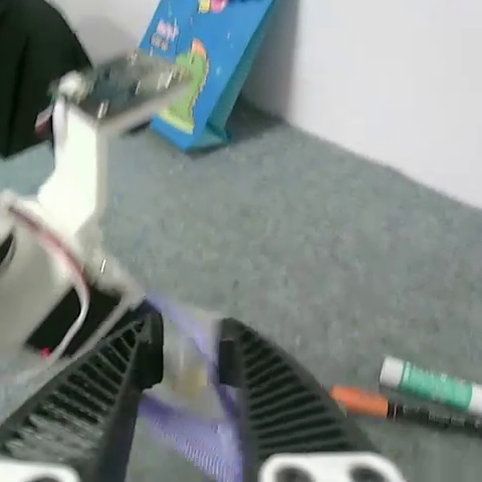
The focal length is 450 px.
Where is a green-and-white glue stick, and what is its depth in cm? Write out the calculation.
Pixel: (480, 401)
Endpoints: (439, 402), (447, 375)
Size in the image = √((447 − 439)² + (402 − 375)²) = 28 px
Physical size ≈ 2.1 cm
Distance from the camera = focal length × physical size / size in the image = 450 × 2.1 / 28 = 33.8 cm
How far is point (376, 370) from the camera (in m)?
0.365
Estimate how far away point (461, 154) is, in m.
0.487
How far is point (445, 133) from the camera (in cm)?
48.9
